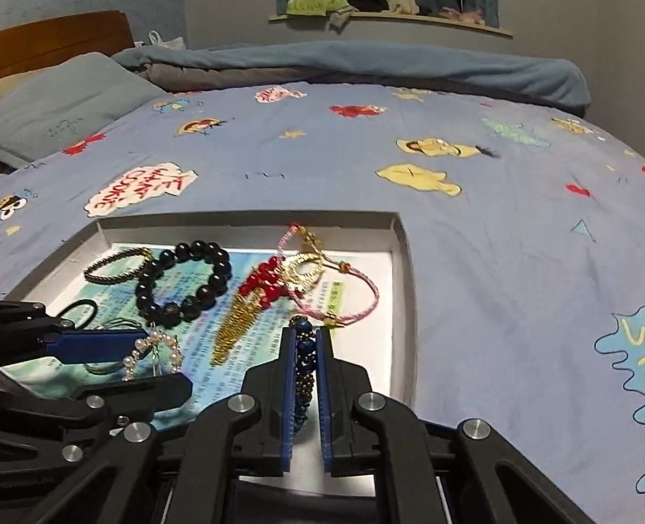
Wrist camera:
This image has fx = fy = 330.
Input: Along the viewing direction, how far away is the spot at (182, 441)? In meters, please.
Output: About 0.067m.
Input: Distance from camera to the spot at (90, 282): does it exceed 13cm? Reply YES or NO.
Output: YES.
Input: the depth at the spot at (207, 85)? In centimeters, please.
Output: About 101.7cm.
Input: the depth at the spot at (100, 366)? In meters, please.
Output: About 0.169m.
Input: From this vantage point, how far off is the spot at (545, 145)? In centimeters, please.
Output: About 48.2cm.
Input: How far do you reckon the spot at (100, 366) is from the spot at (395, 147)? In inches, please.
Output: About 17.4in.
